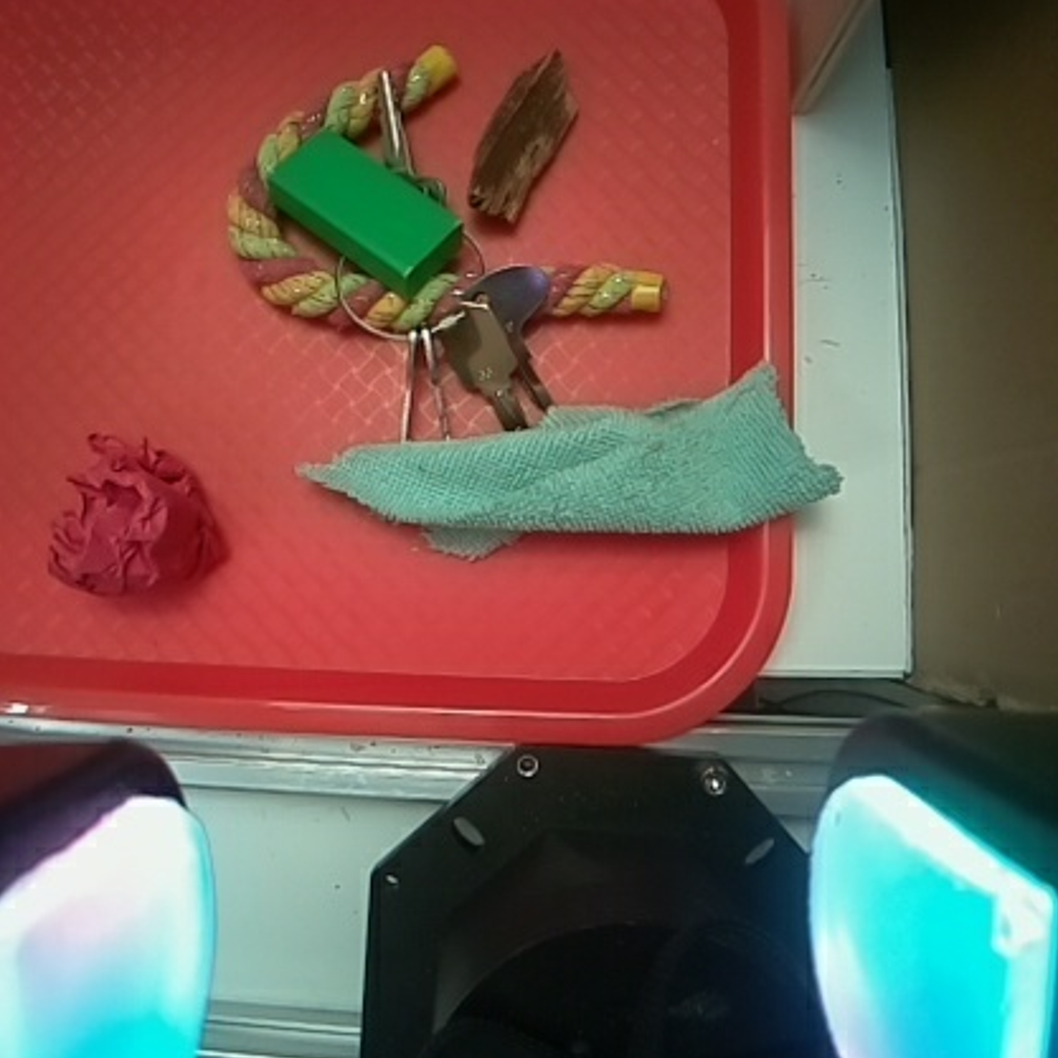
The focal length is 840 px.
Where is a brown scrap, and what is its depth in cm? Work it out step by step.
Location: (523, 130)
Edge pixels: (492, 116), (557, 156)
Apparent size = sqrt((557 - 492)^2 + (156 - 116)^2) = 76 px
Real size: about 2.6 cm
Distance from the camera = focal length * real size / apparent size = 840 * 2.6 / 76 = 28.7 cm
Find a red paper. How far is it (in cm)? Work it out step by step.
Location: (133, 516)
Edge pixels: (120, 597), (166, 449)
Apparent size = sqrt((166 - 120)^2 + (597 - 449)^2) = 155 px
Real size: about 5.1 cm
Distance from the camera = focal length * real size / apparent size = 840 * 5.1 / 155 = 27.6 cm
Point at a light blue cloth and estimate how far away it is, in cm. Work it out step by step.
Location: (589, 468)
Edge pixels: (557, 409), (582, 533)
Apparent size = sqrt((582 - 557)^2 + (533 - 409)^2) = 126 px
Real size: about 4.2 cm
Distance from the camera = focal length * real size / apparent size = 840 * 4.2 / 126 = 28.0 cm
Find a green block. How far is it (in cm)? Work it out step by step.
Location: (364, 214)
Edge pixels: (289, 158), (446, 266)
Apparent size = sqrt((446 - 289)^2 + (266 - 158)^2) = 191 px
Real size: about 6.4 cm
Distance from the camera = focal length * real size / apparent size = 840 * 6.4 / 191 = 28.1 cm
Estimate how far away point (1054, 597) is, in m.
0.213
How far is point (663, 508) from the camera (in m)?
0.264
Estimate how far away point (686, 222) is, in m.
0.291
